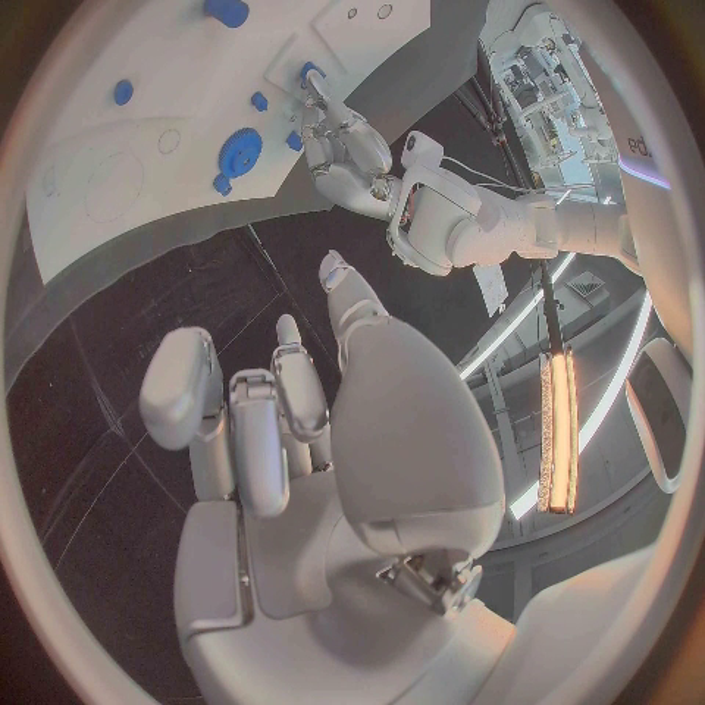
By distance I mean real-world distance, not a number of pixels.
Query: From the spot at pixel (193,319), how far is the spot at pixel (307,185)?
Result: 58.7 cm.
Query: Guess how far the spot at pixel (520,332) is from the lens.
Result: 239.5 cm.
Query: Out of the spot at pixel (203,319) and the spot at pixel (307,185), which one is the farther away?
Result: The spot at pixel (203,319).
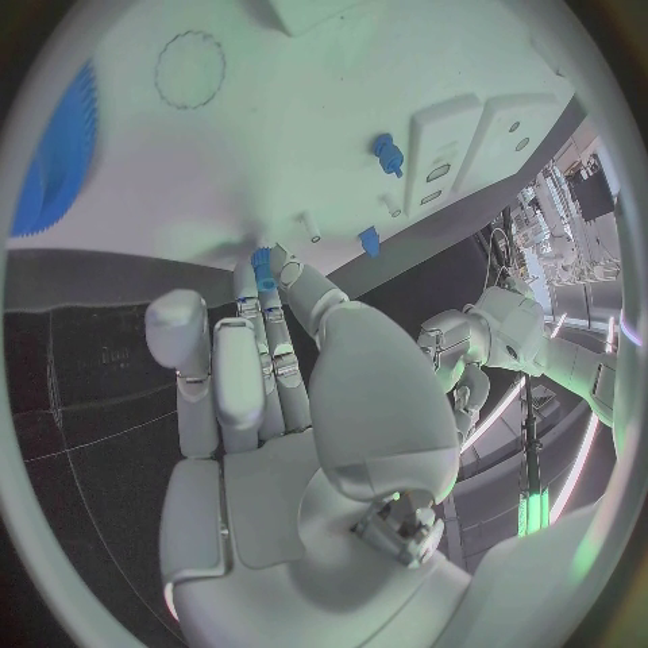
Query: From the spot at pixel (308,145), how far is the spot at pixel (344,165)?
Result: 3.2 cm.
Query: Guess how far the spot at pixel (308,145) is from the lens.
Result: 7.8 cm.
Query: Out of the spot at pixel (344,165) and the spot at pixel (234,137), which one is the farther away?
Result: The spot at pixel (344,165).
